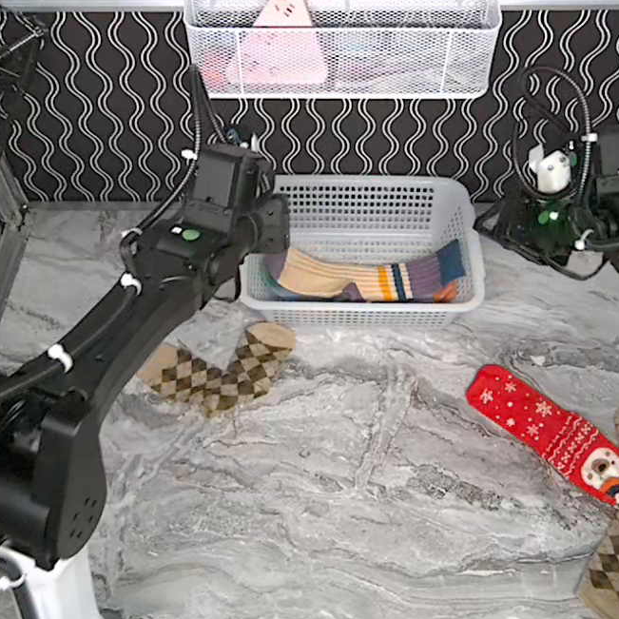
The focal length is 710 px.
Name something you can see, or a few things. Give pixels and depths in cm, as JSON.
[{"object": "pink triangular item", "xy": [283, 47], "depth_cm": 87.8}]
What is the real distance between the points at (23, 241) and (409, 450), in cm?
72.7
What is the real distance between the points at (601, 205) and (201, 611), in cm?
62.6
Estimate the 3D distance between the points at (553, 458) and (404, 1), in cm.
63.0
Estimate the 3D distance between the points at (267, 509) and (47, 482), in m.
0.463
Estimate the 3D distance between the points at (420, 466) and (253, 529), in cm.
23.3
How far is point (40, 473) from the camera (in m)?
0.483
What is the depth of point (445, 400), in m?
1.000
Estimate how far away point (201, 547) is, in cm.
87.6
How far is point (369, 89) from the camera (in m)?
0.929
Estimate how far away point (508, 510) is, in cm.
90.1
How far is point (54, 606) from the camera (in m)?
0.566
